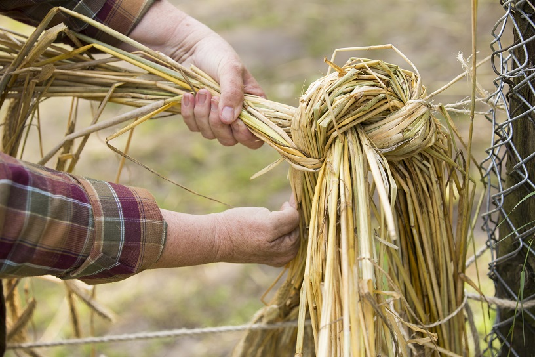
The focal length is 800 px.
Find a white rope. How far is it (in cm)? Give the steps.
Pixel: (151, 336)
Endpoints: (9, 346), (308, 323)
Size in pixels = √((308 − 9)² + (346 − 323)²) = 300 px
Actual size ≈ 41.0 cm
Distance = focal length × actual size ÷ size in pixels = 800 × 41.0 ÷ 300 = 109.3 cm
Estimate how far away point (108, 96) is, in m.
0.956
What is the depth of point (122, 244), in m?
0.803
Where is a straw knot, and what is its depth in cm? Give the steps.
Pixel: (366, 111)
Endpoints: (295, 113), (433, 107)
Size in pixels = √((433 − 295)² + (113 − 107)²) = 138 px
Actual size ≈ 14.1 cm
Distance = focal length × actual size ÷ size in pixels = 800 × 14.1 ÷ 138 = 81.7 cm
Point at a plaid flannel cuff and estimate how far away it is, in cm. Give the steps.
Pixel: (120, 231)
Endpoints: (114, 280), (127, 187)
Size in pixels = √((127 − 114)² + (280 − 187)²) = 94 px
Actual size ≈ 9.5 cm
Distance = focal length × actual size ÷ size in pixels = 800 × 9.5 ÷ 94 = 80.9 cm
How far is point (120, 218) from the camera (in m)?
0.803
